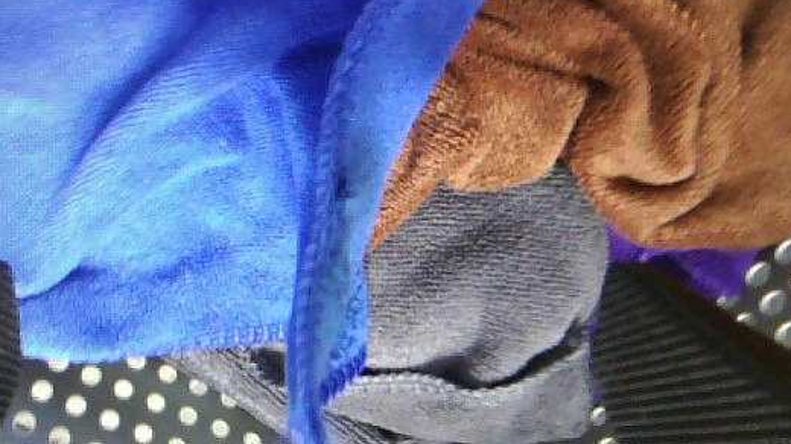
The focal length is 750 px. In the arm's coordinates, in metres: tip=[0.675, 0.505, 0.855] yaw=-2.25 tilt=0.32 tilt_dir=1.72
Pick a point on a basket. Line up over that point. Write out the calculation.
Basket: at (133, 443)
Where the gripper would land: (321, 274)
Error right in the picture: about -0.056 m
Error up in the picture: about -0.104 m
Picture right, in the arm's axes = (cos(yaw), sin(yaw)) = (cos(-2.25), sin(-2.25)) = (-0.628, -0.778)
Picture up, in the arm's axes = (-sin(yaw), cos(yaw)) = (0.778, -0.628)
Move = error right * picture right + error up * picture up = -0.056 * (-0.628, -0.778) + (-0.104) * (0.778, -0.628) = (-0.046, 0.109) m
Goal = tip + move = (0.675, 0.505) + (-0.046, 0.109) = (0.629, 0.614) m
Length of the move = sqrt((-0.046)^2 + 0.109^2) = 0.118 m
Lined up to begin with (within 0.02 m)? 0.118 >= 0.02, so no
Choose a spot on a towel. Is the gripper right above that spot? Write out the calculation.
Towel: at (102, 15)
Where the gripper would land: (321, 274)
Error right in the picture: about -0.057 m
Error up in the picture: about 0.022 m
Picture right, in the arm's axes = (cos(yaw), sin(yaw)) = (cos(-2.25), sin(-2.25)) = (-0.628, -0.778)
Picture up, in the arm's axes = (-sin(yaw), cos(yaw)) = (0.778, -0.628)
Move = error right * picture right + error up * picture up = -0.057 * (-0.628, -0.778) + 0.022 * (0.778, -0.628) = (0.053, 0.031) m
Goal = tip + move = (0.675, 0.505) + (0.053, 0.031) = (0.728, 0.536) m
Length of the move = sqrt(0.053^2 + 0.031^2) = 0.061 m
Lined up (within 0.02 m)? 0.061 >= 0.02, so no
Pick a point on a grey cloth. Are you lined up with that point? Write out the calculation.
Grey cloth: at (481, 306)
Where the gripper would land: (321, 274)
Error right in the picture: about 0.033 m
Error up in the picture: about -0.050 m
Picture right, in the arm's axes = (cos(yaw), sin(yaw)) = (cos(-2.25), sin(-2.25)) = (-0.628, -0.778)
Picture up, in the arm's axes = (-sin(yaw), cos(yaw)) = (0.778, -0.628)
Move = error right * picture right + error up * picture up = 0.033 * (-0.628, -0.778) + (-0.050) * (0.778, -0.628) = (-0.060, 0.006) m
Goal = tip + move = (0.675, 0.505) + (-0.060, 0.006) = (0.615, 0.511) m
Length of the move = sqrt((-0.060)^2 + 0.006^2) = 0.060 m
Lined up (within 0.02 m)? 0.060 >= 0.02, so no
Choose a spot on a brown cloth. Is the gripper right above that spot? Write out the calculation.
Brown cloth: at (648, 46)
Where the gripper would land: (321, 274)
Error right in the picture: about 0.060 m
Error up in the picture: about 0.013 m
Picture right, in the arm's axes = (cos(yaw), sin(yaw)) = (cos(-2.25), sin(-2.25)) = (-0.628, -0.778)
Picture up, in the arm's axes = (-sin(yaw), cos(yaw)) = (0.778, -0.628)
Move = error right * picture right + error up * picture up = 0.060 * (-0.628, -0.778) + 0.013 * (0.778, -0.628) = (-0.028, -0.055) m
Goal = tip + move = (0.675, 0.505) + (-0.028, -0.055) = (0.647, 0.450) m
Length of the move = sqrt((-0.028)^2 + (-0.055)^2) = 0.062 m
Lined up (within 0.02 m)? 0.062 >= 0.02, so no
